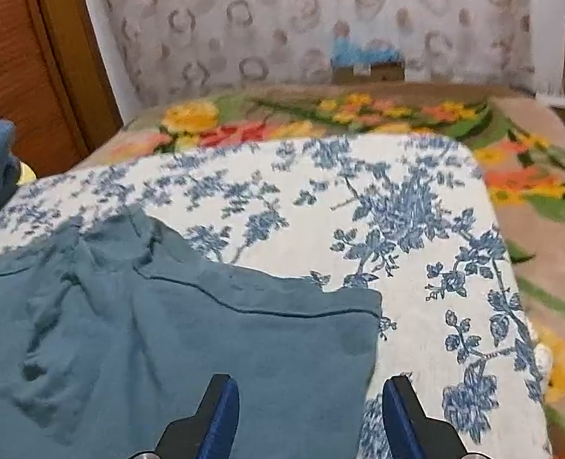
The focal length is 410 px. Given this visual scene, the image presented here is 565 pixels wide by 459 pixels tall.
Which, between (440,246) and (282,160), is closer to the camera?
(440,246)

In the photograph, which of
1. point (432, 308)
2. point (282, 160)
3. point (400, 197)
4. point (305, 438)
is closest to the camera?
point (305, 438)

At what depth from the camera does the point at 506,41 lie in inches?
65.08

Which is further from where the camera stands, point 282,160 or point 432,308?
point 282,160

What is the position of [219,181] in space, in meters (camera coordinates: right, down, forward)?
(-0.053, -0.041, 0.349)

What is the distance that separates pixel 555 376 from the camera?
394 millimetres

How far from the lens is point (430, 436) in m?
0.083

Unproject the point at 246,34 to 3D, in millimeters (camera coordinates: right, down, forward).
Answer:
(-196, -1014, 1988)

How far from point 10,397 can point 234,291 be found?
0.507ft

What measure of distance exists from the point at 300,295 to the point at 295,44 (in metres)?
2.001

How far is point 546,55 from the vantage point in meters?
1.619

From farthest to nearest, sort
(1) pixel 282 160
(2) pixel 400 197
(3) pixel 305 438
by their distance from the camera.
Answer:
(1) pixel 282 160 > (2) pixel 400 197 > (3) pixel 305 438

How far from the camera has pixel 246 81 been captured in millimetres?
2148

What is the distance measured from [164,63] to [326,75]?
36.04 inches

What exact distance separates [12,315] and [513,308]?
328mm

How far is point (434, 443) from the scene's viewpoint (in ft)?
0.264

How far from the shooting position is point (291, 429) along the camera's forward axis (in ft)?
0.483

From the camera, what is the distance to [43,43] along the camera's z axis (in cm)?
109.1

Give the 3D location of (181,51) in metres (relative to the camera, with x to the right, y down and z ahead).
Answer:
(-0.562, -0.992, 2.123)

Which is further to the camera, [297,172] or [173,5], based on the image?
[173,5]

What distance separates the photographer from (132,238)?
0.935 ft

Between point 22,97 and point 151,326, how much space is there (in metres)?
1.194

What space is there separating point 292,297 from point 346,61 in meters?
1.940
